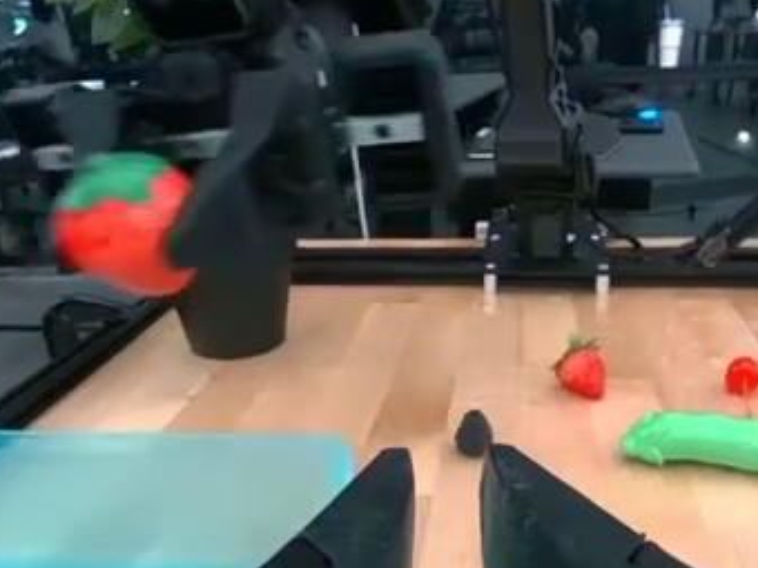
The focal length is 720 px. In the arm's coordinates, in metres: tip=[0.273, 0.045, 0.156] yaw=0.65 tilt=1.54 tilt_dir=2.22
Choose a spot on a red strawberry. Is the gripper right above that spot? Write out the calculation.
Red strawberry: at (582, 366)
Spot straight below the gripper: below the image
Offset right in the image ≈ 0.122 m
Offset up in the image ≈ 0.367 m
Image right, in the arm's axes = (cos(yaw), sin(yaw)) = (cos(0.65), sin(0.65)) = (0.796, 0.605)
Image up, in the arm's axes = (-sin(yaw), cos(yaw)) = (-0.605, 0.796)
Move = offset right × image right + offset up × image up = 0.122 × (0.796, 0.605) + 0.367 × (-0.605, 0.796) = (-0.125, 0.366) m
Target = tip + move = (0.273, 0.045) + (-0.125, 0.366) = (0.148, 0.411) m
Length of the move = √((-0.125)² + 0.366²) = 0.387 m
Lined up (within 0.02 m)? 0.387 ≥ 0.02, so no
